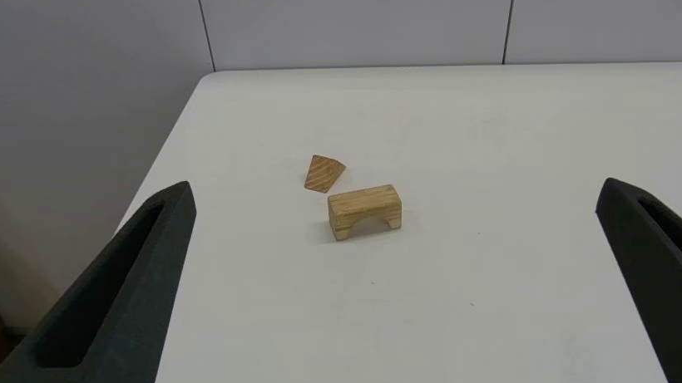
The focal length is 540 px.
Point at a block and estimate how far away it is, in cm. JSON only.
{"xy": [369, 203], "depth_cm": 46.3}
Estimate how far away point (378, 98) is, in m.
0.67
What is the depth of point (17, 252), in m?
1.03
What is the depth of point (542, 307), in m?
0.41
